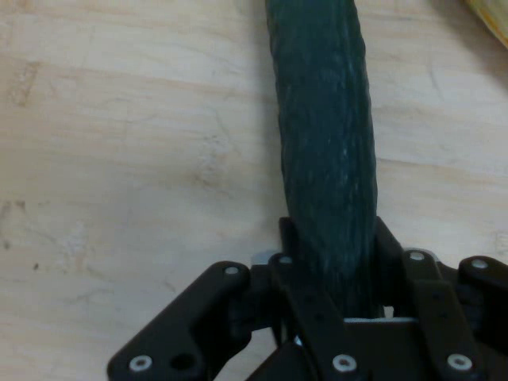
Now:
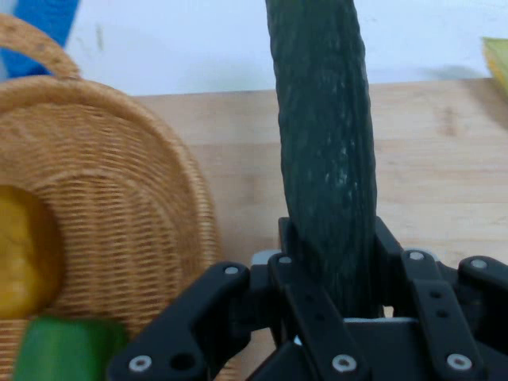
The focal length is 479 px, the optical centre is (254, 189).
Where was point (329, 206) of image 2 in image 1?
moved
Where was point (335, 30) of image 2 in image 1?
moved
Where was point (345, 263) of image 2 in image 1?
moved
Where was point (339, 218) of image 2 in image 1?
moved
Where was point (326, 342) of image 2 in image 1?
on the gripper
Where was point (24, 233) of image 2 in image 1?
out of view
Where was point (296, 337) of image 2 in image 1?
on the gripper
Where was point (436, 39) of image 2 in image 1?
out of view
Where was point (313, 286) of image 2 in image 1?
on the gripper
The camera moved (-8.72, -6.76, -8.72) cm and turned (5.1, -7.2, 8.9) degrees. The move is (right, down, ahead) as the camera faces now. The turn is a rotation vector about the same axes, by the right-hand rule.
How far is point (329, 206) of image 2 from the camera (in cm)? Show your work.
Same point in image 1: it moved, so can't triangulate
Depth ≈ 16.0 cm
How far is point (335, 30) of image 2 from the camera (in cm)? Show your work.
Same point in image 1: it moved, so can't triangulate
Depth ≈ 16.3 cm
